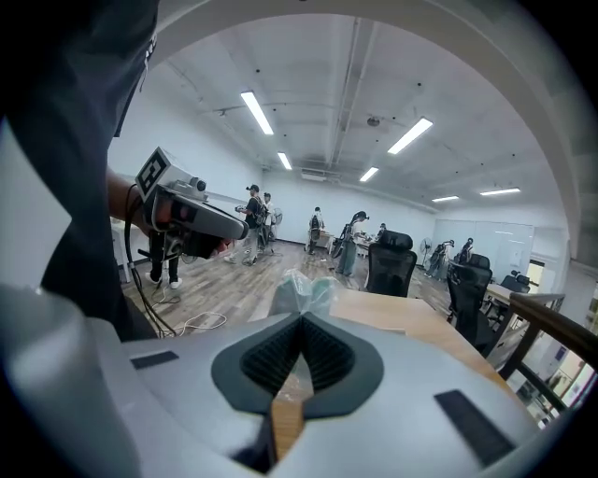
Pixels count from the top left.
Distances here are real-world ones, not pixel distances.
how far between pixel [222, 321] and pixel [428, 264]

approx. 661 centimeters

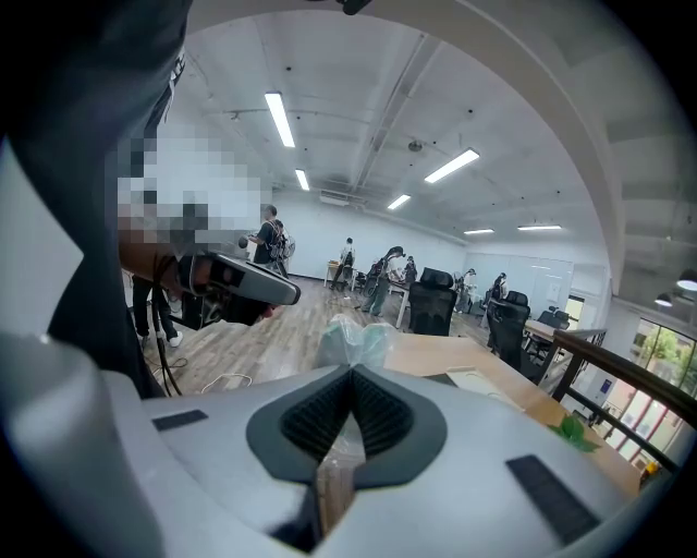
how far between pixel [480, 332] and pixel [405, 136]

approx. 454 centimeters

